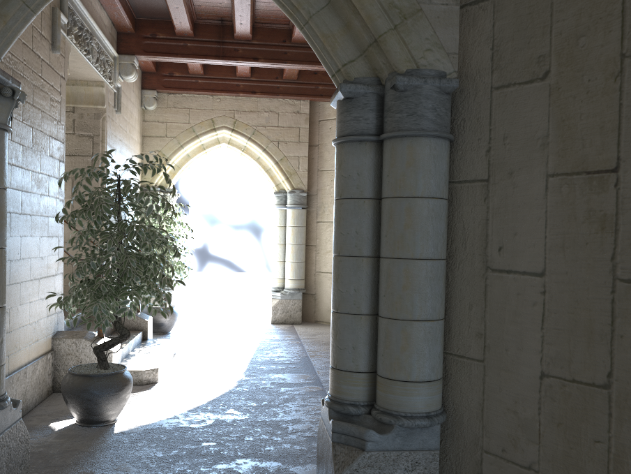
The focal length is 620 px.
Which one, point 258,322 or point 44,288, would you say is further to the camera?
point 258,322

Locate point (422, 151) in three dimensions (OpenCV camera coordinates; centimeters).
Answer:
(40, -32, 232)

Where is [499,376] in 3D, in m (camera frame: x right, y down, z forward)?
(0.68, 0.51, 2.25)

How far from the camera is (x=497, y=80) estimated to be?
90.4 inches

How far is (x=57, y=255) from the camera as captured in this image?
174 inches

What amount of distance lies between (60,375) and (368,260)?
113 inches

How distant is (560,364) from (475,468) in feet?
1.89

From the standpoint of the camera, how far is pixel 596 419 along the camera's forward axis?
1.94 m

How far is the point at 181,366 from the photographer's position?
17.4 ft

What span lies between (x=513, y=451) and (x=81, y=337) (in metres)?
3.19

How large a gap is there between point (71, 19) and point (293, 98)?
3744mm

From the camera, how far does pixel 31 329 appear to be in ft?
12.7

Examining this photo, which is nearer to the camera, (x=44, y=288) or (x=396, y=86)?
(x=396, y=86)

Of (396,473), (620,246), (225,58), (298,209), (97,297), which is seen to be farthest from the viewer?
(298,209)

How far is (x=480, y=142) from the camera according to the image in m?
2.35

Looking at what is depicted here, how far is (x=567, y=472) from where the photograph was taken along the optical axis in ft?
6.60

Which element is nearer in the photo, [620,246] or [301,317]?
[620,246]

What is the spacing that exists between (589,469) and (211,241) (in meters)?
8.32

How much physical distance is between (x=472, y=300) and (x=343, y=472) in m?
0.81

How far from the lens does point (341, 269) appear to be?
2.50 meters

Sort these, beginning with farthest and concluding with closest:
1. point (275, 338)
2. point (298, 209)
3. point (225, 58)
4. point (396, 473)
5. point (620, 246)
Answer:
1. point (298, 209)
2. point (275, 338)
3. point (225, 58)
4. point (396, 473)
5. point (620, 246)

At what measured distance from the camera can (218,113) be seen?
802 cm

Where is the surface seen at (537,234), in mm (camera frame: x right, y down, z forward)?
(768, -9, 2134)
